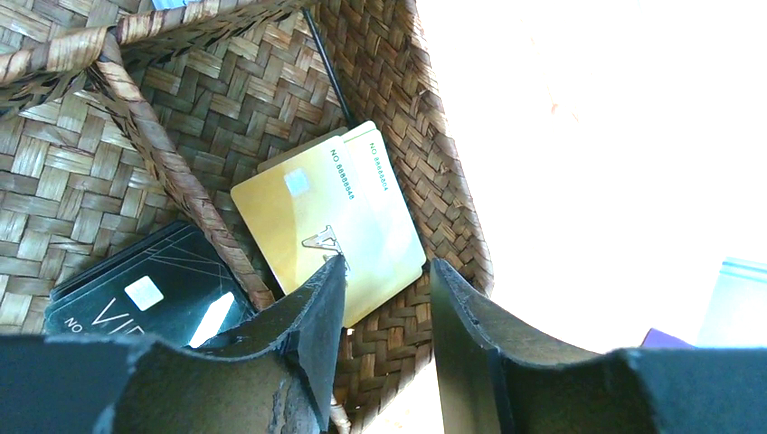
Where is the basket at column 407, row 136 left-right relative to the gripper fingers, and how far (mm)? 9 right
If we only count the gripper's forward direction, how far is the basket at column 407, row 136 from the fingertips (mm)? 61
